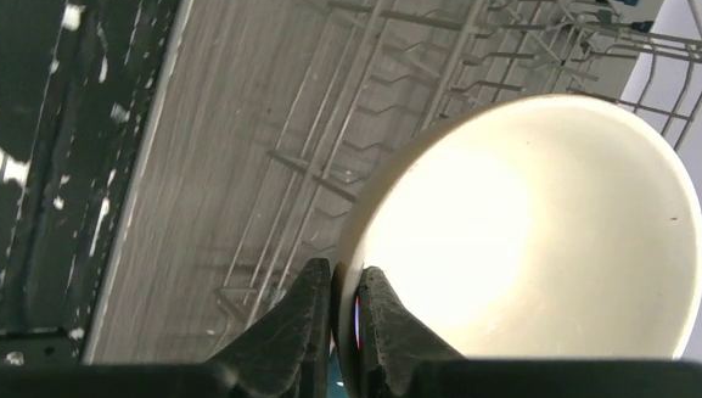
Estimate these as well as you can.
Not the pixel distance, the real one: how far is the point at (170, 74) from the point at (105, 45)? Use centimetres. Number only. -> 4.5
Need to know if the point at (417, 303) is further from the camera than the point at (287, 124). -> No
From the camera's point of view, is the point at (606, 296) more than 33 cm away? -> No
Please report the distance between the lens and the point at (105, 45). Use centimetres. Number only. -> 31.6
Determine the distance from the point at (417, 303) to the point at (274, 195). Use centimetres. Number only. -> 27.6
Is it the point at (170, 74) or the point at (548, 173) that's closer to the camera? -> point at (548, 173)
